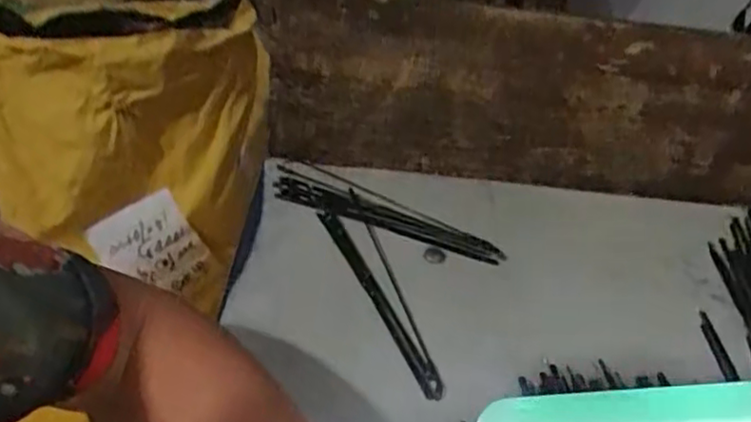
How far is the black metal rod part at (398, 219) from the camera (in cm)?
55.1
